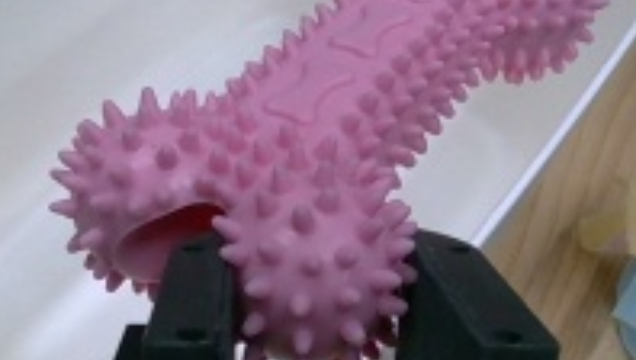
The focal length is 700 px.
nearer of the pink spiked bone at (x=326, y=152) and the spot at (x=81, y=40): pink spiked bone at (x=326, y=152)
